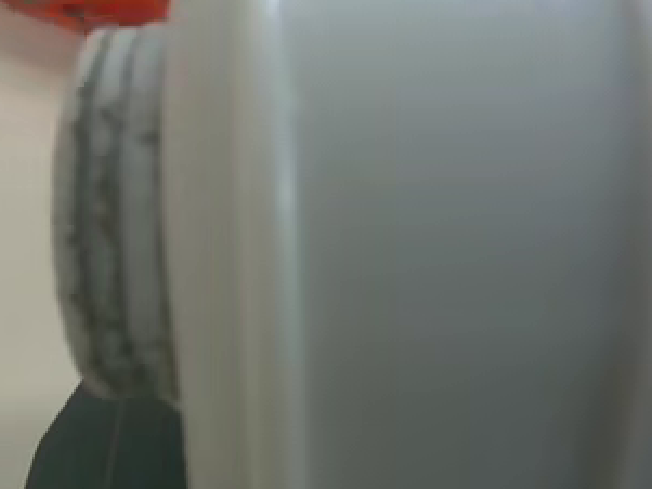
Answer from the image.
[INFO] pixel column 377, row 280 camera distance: 4.9 cm.
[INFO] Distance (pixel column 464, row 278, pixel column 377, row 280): 0.5 cm.
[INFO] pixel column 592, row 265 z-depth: 5.2 cm.
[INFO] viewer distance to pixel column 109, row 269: 5.5 cm.
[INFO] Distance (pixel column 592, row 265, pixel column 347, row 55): 1.9 cm.
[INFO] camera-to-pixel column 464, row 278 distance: 5.0 cm.
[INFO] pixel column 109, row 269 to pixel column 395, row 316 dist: 1.9 cm.
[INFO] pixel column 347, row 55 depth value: 5.0 cm.
